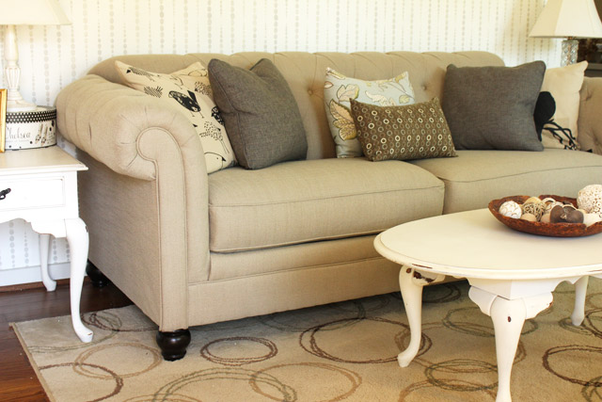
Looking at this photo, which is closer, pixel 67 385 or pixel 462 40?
pixel 67 385

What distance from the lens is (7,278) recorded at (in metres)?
2.70

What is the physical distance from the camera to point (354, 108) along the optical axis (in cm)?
262

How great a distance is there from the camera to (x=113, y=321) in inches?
92.0

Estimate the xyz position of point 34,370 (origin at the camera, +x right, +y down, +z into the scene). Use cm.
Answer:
(-76, 48, 197)

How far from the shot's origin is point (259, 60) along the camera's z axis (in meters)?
2.75

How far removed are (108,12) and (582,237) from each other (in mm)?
1941

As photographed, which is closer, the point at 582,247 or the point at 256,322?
the point at 582,247

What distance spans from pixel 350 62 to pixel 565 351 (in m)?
1.50

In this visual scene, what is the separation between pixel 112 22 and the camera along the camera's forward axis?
2744 mm

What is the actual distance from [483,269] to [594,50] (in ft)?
11.8

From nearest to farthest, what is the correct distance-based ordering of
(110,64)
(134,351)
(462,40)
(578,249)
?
(578,249) → (134,351) → (110,64) → (462,40)

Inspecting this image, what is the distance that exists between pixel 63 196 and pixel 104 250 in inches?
15.0

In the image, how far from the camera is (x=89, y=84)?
238cm

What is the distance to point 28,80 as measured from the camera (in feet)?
8.74

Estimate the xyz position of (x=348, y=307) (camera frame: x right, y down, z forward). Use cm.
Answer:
(17, 38, 247)

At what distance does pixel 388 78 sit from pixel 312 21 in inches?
17.7

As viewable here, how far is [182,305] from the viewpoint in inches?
79.6

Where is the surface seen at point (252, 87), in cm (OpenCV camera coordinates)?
(-17, -39, 238)

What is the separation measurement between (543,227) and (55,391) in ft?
4.48

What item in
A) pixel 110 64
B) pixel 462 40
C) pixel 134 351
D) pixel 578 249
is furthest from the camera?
pixel 462 40

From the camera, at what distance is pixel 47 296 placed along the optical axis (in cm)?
262

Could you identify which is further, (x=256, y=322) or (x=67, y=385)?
(x=256, y=322)
